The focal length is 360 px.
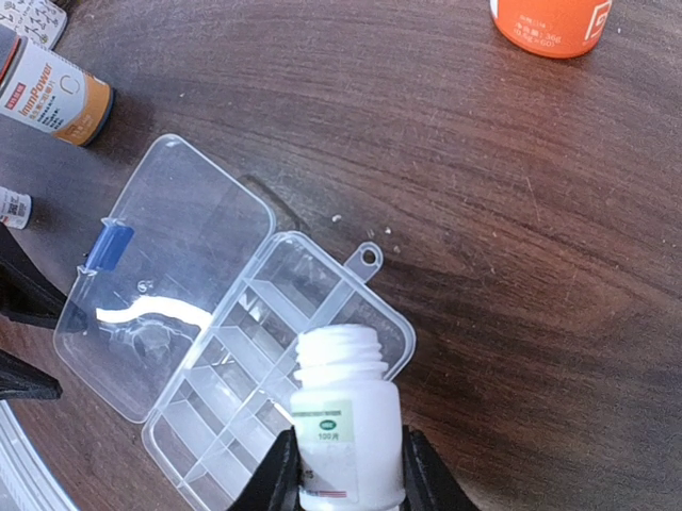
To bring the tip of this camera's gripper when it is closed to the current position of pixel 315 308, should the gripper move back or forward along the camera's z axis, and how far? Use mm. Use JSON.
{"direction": "forward", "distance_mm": 45}

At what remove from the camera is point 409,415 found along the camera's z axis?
12.3 centimetres

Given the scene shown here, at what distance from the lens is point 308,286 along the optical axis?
0.462 feet

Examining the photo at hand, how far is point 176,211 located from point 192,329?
6.1 cm

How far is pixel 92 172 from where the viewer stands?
8.17 inches

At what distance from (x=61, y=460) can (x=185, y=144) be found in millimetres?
261

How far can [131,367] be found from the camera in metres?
0.169

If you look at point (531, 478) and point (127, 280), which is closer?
point (531, 478)

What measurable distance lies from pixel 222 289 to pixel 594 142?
16.9cm

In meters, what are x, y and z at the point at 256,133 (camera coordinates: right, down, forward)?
(-0.043, -0.057, 0.163)

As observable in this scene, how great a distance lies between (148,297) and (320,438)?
0.138 metres

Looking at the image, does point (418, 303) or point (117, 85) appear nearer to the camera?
point (418, 303)

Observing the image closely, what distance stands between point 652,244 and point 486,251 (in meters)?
0.068

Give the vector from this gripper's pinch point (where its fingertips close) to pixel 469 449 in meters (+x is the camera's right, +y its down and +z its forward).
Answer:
(0.043, 0.017, 0.022)

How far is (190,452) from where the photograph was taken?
0.149m

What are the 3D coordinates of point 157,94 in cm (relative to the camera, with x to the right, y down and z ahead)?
(-12.2, -10.2, 19.6)

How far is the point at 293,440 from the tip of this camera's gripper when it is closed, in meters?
0.018

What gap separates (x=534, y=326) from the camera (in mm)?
114

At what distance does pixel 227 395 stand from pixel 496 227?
5.16 inches

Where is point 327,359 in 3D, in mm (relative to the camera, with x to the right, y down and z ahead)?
(-5, 26, 86)

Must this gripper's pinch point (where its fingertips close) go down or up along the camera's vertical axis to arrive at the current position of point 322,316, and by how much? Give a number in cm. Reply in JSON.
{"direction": "up", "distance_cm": 3.2}

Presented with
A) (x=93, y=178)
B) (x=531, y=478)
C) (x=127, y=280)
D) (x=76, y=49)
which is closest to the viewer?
(x=531, y=478)

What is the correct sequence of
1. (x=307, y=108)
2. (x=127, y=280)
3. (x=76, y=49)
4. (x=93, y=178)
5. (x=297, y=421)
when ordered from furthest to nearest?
(x=76, y=49), (x=93, y=178), (x=127, y=280), (x=307, y=108), (x=297, y=421)

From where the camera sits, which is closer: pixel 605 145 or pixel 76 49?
pixel 605 145

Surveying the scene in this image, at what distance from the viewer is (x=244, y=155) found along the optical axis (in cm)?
16.3

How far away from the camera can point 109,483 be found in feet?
0.551

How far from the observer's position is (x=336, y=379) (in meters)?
0.083
